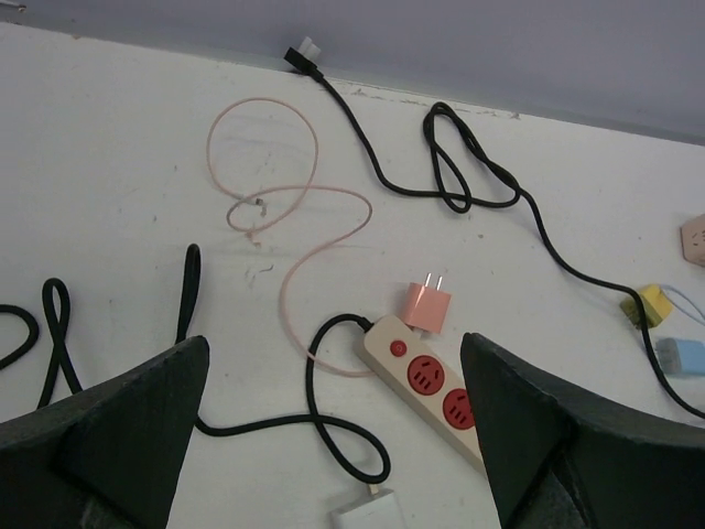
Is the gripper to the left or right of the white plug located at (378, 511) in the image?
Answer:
Left.
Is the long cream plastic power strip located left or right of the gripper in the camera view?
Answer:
Right.
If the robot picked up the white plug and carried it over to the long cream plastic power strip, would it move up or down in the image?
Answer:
Up.
